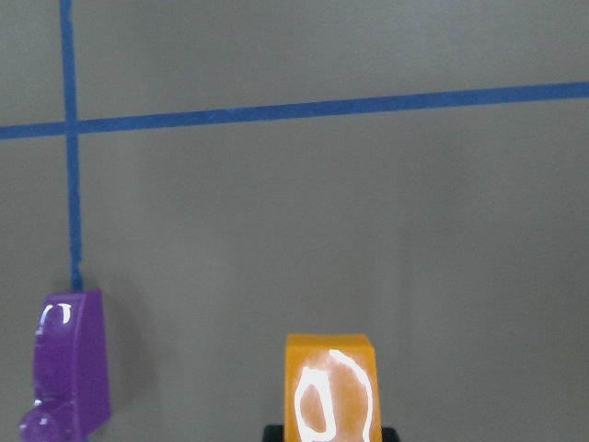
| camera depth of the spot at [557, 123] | 10.5 in. |
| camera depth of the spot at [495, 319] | 10.7 in. |
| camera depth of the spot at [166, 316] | 12.0 in. |
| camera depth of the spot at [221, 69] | 11.8 in. |
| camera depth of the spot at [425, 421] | 10.9 in. |
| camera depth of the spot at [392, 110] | 11.1 in. |
